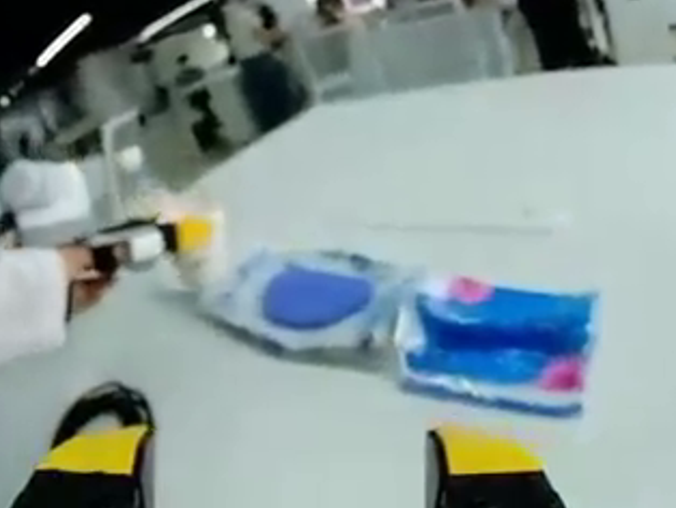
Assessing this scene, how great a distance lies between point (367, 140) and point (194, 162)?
4054 mm

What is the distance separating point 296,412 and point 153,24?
5.004m

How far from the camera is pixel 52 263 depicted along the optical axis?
313mm

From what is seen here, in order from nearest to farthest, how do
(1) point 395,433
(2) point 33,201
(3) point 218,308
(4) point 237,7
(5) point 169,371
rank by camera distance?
(1) point 395,433
(2) point 33,201
(5) point 169,371
(3) point 218,308
(4) point 237,7

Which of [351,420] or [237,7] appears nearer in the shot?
[351,420]

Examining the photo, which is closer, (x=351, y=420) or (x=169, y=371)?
(x=351, y=420)

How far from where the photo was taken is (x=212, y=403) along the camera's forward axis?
1.112 feet

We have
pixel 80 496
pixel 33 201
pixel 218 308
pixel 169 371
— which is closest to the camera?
pixel 80 496

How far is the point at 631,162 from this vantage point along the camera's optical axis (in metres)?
0.437

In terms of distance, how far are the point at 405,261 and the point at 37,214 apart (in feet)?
1.083

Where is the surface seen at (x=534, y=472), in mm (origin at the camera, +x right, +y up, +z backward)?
(43, -46, -82)

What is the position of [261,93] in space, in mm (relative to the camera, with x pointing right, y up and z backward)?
(-630, 1366, -3675)

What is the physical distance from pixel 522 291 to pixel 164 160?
4677mm

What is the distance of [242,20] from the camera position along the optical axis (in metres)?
3.403

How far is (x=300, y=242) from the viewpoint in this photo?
53.4 cm

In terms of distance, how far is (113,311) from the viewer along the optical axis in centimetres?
52.8

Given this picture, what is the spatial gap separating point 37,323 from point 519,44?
3.189 meters

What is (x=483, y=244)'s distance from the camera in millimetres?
414

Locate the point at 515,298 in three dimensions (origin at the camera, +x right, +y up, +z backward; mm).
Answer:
(131, -33, -317)

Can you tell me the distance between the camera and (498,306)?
31.1 centimetres

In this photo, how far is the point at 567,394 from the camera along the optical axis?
24.1 centimetres

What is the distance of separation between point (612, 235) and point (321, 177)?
456mm

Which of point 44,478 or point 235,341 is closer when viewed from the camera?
point 44,478
